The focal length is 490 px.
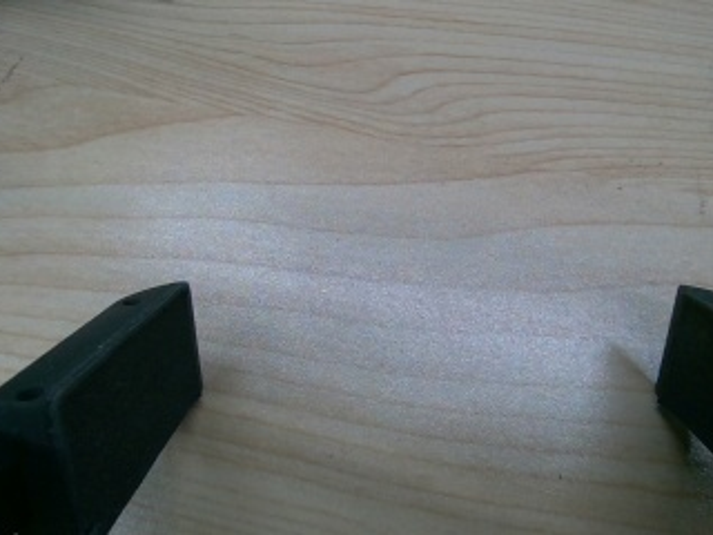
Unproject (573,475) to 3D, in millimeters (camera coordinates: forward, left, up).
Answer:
(64, -30, -29)

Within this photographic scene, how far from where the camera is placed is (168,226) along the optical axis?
3.34 inches

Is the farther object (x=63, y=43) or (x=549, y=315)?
(x=63, y=43)

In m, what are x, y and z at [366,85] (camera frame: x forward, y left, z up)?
(0.097, -0.002, 0.036)

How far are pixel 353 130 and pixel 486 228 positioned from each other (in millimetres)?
32

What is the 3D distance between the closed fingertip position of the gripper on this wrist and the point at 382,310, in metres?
0.037

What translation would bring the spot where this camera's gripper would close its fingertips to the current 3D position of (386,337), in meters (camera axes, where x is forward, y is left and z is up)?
(-0.037, 0.011, -0.004)

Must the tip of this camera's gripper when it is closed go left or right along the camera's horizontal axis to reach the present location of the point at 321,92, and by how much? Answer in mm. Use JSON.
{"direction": "left", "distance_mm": 22}

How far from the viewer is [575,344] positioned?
7.2 cm

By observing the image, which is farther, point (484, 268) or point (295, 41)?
point (295, 41)

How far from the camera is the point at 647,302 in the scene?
7.4cm

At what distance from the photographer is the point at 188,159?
0.091 meters

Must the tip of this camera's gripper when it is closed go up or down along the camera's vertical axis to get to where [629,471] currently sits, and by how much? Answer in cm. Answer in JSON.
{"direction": "down", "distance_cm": 2.2}

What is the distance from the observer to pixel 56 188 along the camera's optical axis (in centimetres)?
8.9

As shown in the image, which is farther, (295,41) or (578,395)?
(295,41)

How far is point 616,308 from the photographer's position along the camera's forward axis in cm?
7.4

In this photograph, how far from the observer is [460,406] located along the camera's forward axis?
0.069m

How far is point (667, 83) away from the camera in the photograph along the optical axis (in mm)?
94

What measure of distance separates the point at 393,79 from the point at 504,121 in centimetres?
2.4

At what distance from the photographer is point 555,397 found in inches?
2.71

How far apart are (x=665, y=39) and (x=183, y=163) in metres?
0.102

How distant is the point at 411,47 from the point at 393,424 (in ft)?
0.250

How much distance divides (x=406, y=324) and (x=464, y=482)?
0.94 inches

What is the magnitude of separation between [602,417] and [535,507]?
0.016 meters

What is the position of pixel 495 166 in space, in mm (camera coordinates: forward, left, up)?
(87, -26, 19)
